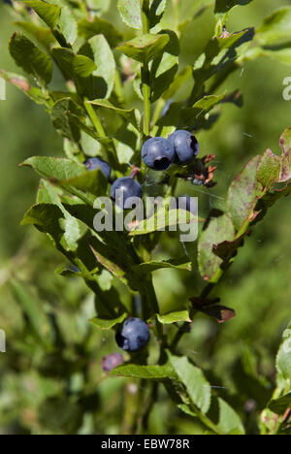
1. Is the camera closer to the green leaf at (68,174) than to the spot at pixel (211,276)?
yes
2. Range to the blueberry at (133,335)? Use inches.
The camera is 6.8 in from the blueberry at (133,335).
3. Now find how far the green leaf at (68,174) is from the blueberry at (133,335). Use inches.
My estimate is 1.7 in.
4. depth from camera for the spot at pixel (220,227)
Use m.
It's about 0.182 m away.
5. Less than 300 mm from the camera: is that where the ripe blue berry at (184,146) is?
yes
